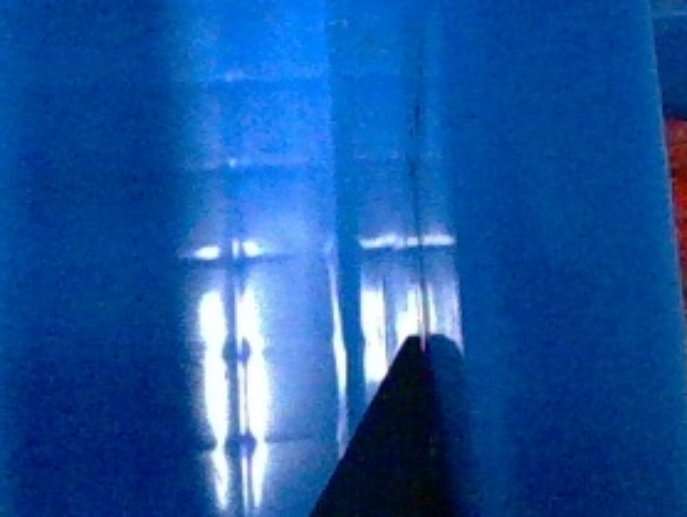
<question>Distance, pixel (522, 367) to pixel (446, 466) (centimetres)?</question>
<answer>1.4 cm</answer>
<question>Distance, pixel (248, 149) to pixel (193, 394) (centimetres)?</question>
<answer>5.3 cm</answer>
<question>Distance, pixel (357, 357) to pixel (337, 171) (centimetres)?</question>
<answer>4.0 cm</answer>
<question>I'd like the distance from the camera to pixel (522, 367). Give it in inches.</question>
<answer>2.6 in</answer>
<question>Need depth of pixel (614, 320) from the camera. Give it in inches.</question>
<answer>2.6 in</answer>
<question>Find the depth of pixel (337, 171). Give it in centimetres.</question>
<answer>21.6 cm</answer>
